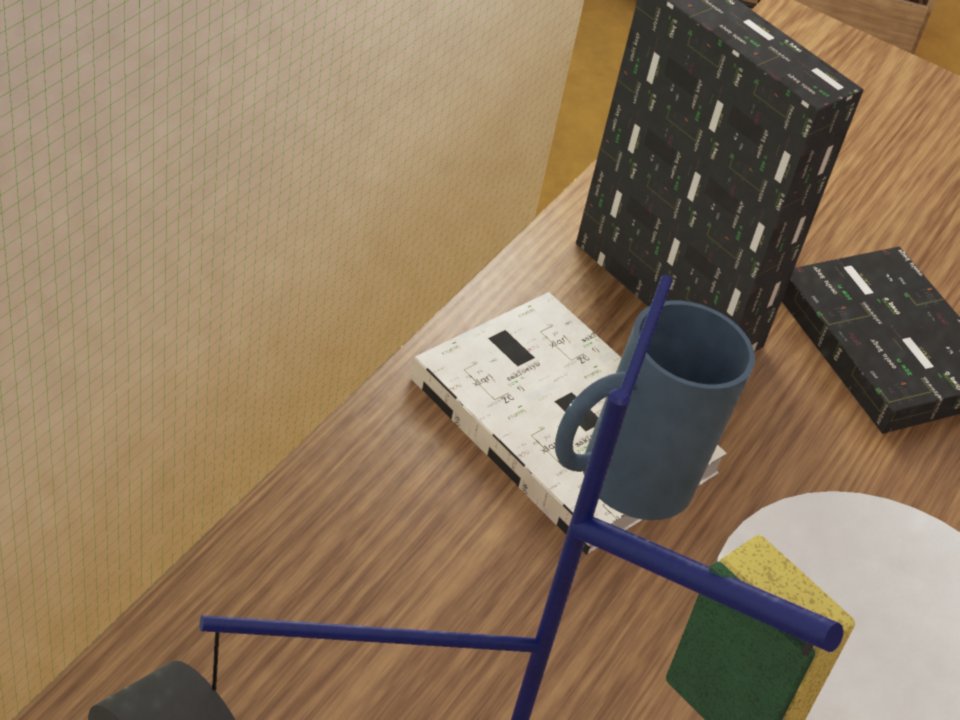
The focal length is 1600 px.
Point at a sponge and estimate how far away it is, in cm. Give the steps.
Position in the image: (751, 651)
Edges: (694, 607), (827, 677)
Size in pixels = √((827 − 694)² + (677 − 607)²) = 150 px
Real size ≈ 6.8 cm
Depth = focal length × real size ÷ size in pixels = 1600 × 6.8 ÷ 150 = 72.5 cm
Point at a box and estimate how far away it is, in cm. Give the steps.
Position in the image: (882, 334)
Edges: (833, 260), (951, 415)
Size in pixels = √((951 − 833)² + (415 − 260)²) = 195 px
Real size ≈ 17.9 cm
Depth = focal length × real size ÷ size in pixels = 1600 × 17.9 ÷ 195 = 146.9 cm
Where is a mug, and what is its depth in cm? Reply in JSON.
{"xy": [666, 410], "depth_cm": 82.7}
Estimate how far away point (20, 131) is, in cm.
111.5
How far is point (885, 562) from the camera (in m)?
1.223
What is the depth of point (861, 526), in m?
1.236
